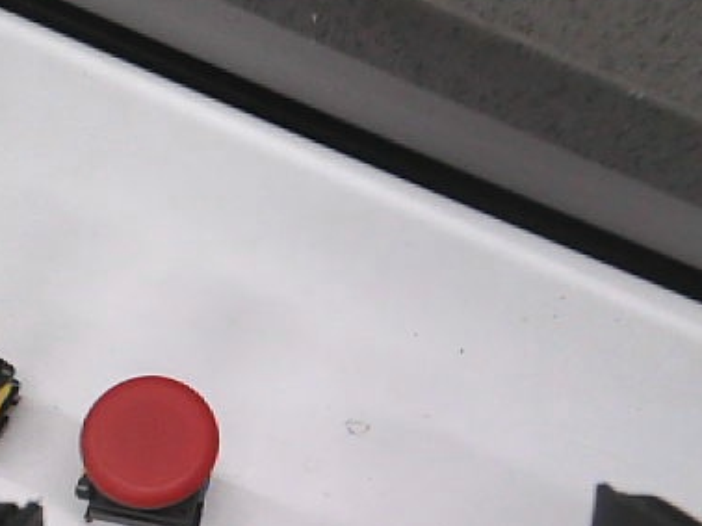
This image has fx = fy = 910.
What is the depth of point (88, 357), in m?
0.340
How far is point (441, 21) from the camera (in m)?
0.322
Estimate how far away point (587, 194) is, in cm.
37.9
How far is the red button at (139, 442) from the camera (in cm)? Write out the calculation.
True span ≈ 3.7 cm
Opposite edges: (80, 442), (218, 442)
Span in pixels = 218 − 80 = 138 px
Distance from the camera = focal length × true span / span in pixels = 910 × 3.7 / 138 = 24.4 cm
